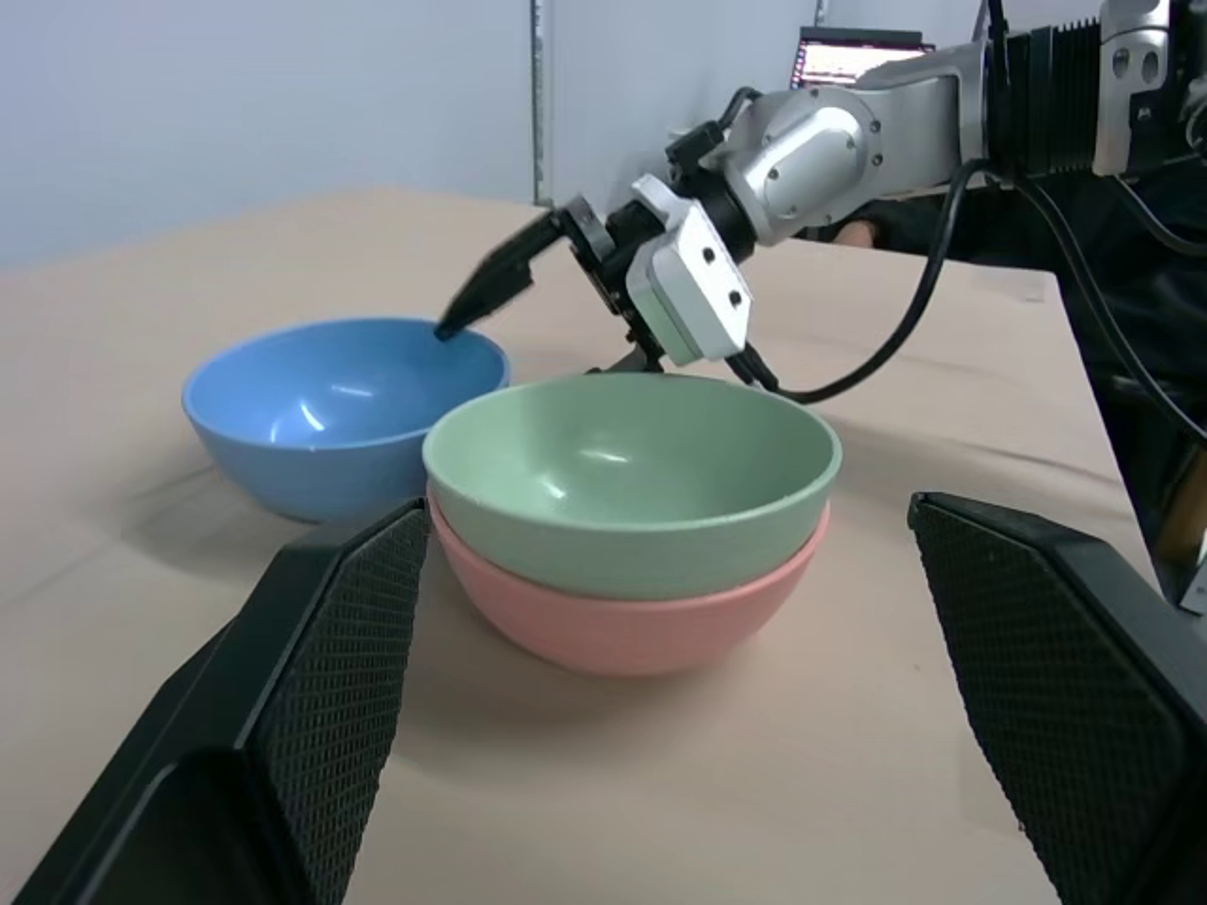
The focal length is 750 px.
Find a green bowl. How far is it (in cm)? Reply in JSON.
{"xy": [600, 485], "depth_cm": 30.3}
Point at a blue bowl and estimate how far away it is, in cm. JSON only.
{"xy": [315, 413], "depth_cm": 34.7}
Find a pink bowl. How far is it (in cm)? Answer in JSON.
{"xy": [596, 636], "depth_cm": 20.8}
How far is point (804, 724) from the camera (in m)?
0.222
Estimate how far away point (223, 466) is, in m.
0.292
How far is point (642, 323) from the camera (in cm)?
29.9
